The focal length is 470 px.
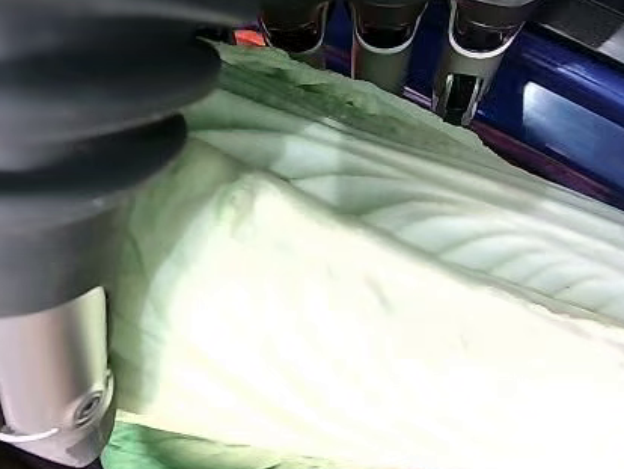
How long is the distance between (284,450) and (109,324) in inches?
1.93

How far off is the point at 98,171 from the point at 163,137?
1.1 cm

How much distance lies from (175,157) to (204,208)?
0.025m

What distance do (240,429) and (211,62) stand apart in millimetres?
78

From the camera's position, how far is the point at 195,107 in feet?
0.316

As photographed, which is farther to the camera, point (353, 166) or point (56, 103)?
point (353, 166)

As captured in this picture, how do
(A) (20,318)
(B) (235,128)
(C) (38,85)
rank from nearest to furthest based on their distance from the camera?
1. (C) (38,85)
2. (A) (20,318)
3. (B) (235,128)

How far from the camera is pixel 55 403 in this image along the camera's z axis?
0.083 m

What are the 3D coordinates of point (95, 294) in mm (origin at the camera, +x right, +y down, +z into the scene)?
(-35, 10, 78)

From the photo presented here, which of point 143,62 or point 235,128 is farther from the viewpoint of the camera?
point 235,128

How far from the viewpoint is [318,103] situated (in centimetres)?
11.0

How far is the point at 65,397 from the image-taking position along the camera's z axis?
84mm

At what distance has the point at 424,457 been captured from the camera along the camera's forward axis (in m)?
0.106

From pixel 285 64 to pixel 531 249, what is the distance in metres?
0.069

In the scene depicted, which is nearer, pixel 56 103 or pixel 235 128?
pixel 56 103

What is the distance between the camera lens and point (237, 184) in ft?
0.309

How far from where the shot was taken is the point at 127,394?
0.104 m

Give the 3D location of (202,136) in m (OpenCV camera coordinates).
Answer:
(-0.022, -0.019, 0.097)

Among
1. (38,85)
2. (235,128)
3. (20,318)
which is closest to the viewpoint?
(38,85)

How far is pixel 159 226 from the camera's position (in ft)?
0.309

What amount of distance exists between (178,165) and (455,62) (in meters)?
0.082

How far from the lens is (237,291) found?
98 millimetres

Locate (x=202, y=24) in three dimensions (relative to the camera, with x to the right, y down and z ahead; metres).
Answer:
(-0.013, -0.025, 0.059)
